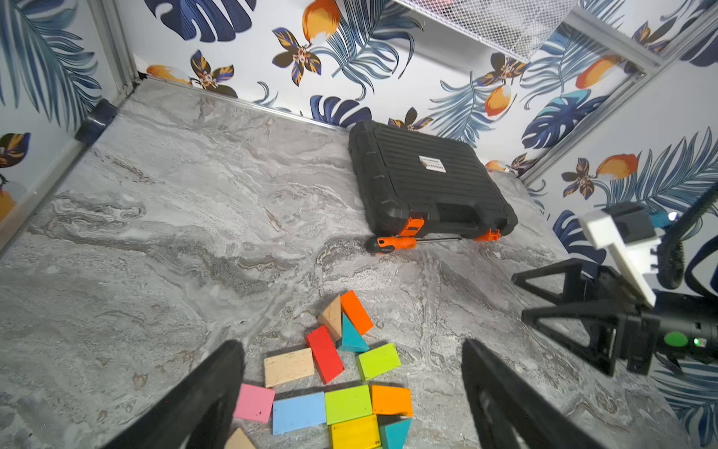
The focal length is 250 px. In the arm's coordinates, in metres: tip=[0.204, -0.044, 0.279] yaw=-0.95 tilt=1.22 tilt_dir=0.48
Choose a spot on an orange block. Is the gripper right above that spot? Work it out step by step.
Orange block: at (357, 315)
Where the gripper would land: (270, 416)
Gap right in the image: about 0.104 m
Gap up in the image: about 0.118 m
Image right, in the arm's axes = (cos(yaw), sin(yaw)) = (cos(-0.95), sin(-0.95)) = (0.582, -0.813)
Image up, in the arm's axes = (-sin(yaw), cos(yaw)) = (0.813, 0.582)
Move = gap right * image right + gap up * image up = 0.104 * (0.582, -0.813) + 0.118 * (0.813, 0.582) = (0.156, -0.016) m
Target = tip + move = (0.204, -0.044) + (0.156, -0.016) = (0.360, -0.060) m
Length of the move = sqrt(0.156^2 + (-0.016)^2) = 0.157 m
Lined up (within 0.02 m)? 0.157 >= 0.02, so no
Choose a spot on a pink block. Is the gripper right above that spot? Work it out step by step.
Pink block: at (255, 401)
Where the gripper would land: (270, 416)
Gap right in the image: about -0.019 m
Gap up in the image: about 0.013 m
Image right, in the arm's axes = (cos(yaw), sin(yaw)) = (cos(-0.95), sin(-0.95)) = (0.582, -0.813)
Image up, in the arm's axes = (-sin(yaw), cos(yaw)) = (0.813, 0.582)
Move = gap right * image right + gap up * image up = -0.019 * (0.582, -0.813) + 0.013 * (0.813, 0.582) = (0.000, 0.023) m
Target = tip + move = (0.204, -0.044) + (0.000, 0.023) = (0.204, -0.021) m
Length of the move = sqrt(0.000^2 + 0.023^2) = 0.023 m
Lined up (within 0.02 m)? 0.023 >= 0.02, so no
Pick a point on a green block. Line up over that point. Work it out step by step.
Green block: at (347, 403)
Where the gripper would land: (270, 416)
Gap right in the image: about 0.091 m
Gap up in the image: about 0.016 m
Image right, in the arm's axes = (cos(yaw), sin(yaw)) = (cos(-0.95), sin(-0.95)) = (0.582, -0.813)
Image up, in the arm's axes = (-sin(yaw), cos(yaw)) = (0.813, 0.582)
Move = gap right * image right + gap up * image up = 0.091 * (0.582, -0.813) + 0.016 * (0.813, 0.582) = (0.066, -0.065) m
Target = tip + move = (0.204, -0.044) + (0.066, -0.065) = (0.270, -0.109) m
Length of the move = sqrt(0.066^2 + (-0.065)^2) = 0.093 m
Lined up to begin with (within 0.02 m)? 0.093 >= 0.02, so no
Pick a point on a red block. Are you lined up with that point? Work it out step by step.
Red block: at (330, 365)
Where the gripper would land: (270, 416)
Gap right in the image: about 0.065 m
Gap up in the image: about 0.052 m
Image right, in the arm's axes = (cos(yaw), sin(yaw)) = (cos(-0.95), sin(-0.95)) = (0.582, -0.813)
Image up, in the arm's axes = (-sin(yaw), cos(yaw)) = (0.813, 0.582)
Move = gap right * image right + gap up * image up = 0.065 * (0.582, -0.813) + 0.052 * (0.813, 0.582) = (0.080, -0.023) m
Target = tip + move = (0.204, -0.044) + (0.080, -0.023) = (0.284, -0.067) m
Length of the move = sqrt(0.080^2 + (-0.023)^2) = 0.083 m
Lined up (within 0.02 m)? 0.083 >= 0.02, so no
